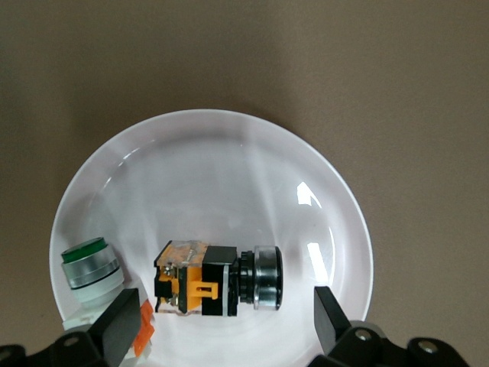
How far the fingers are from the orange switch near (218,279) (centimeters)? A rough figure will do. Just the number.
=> 2
